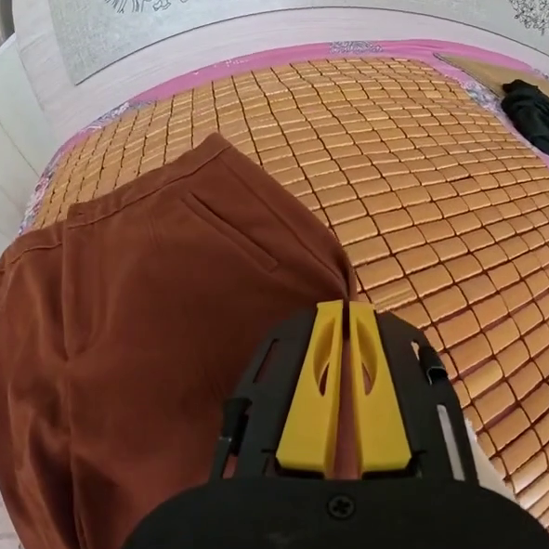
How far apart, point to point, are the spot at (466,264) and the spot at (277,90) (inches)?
14.2 inches
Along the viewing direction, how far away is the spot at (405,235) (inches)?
7.7 inches
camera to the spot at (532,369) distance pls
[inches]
4.8 inches
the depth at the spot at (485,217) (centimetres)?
19.2 centimetres
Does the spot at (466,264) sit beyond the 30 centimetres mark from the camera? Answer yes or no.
No
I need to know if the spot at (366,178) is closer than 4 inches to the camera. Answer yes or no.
No
